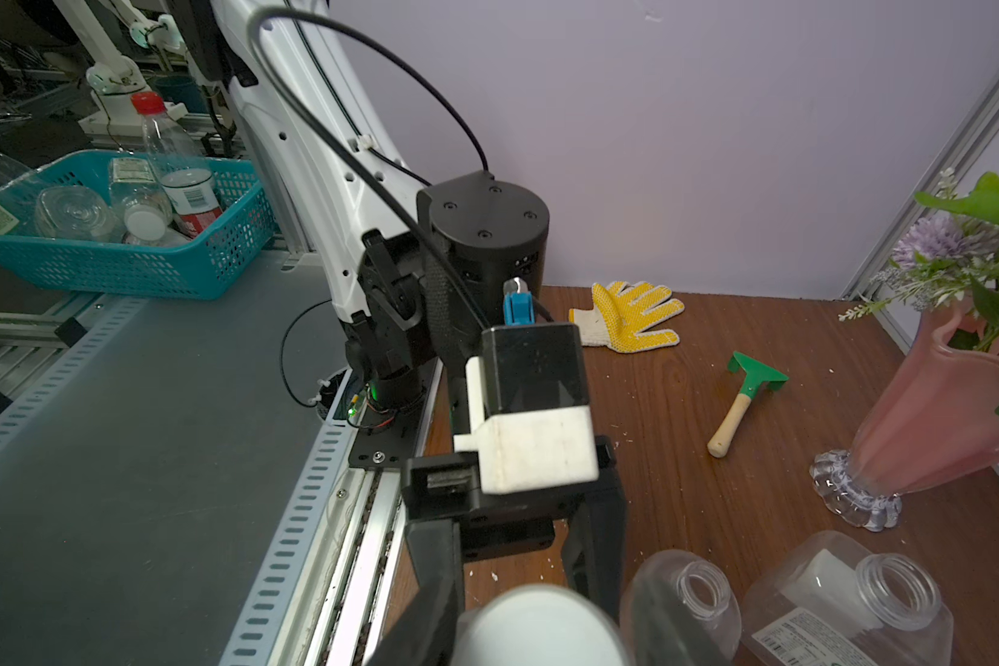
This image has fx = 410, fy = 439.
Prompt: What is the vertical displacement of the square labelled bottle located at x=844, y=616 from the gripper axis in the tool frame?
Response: Shift 17.4 cm down to line up.

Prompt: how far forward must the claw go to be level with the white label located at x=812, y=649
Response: Estimated 12.6 cm.

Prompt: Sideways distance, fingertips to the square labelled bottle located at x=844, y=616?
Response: Maybe 21.0 cm right.

